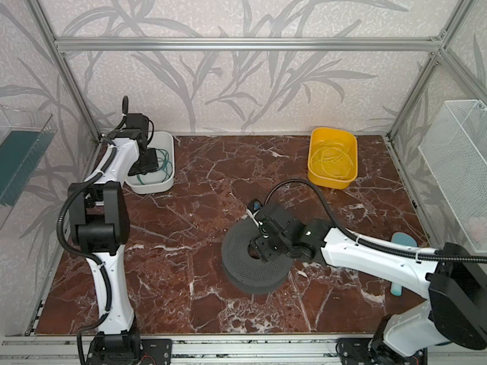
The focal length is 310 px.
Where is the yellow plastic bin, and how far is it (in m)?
(332, 160), 1.134 m
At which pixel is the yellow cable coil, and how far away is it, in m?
(334, 158), 1.135 m
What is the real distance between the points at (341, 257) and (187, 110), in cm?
82.3
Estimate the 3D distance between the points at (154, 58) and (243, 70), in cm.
29.7
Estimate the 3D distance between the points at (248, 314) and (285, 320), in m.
0.10
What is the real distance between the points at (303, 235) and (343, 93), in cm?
72.0
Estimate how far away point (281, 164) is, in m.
1.15
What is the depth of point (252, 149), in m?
1.19
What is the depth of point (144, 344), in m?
0.76
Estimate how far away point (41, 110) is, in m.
0.94
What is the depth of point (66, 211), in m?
0.51
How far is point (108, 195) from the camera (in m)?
0.57
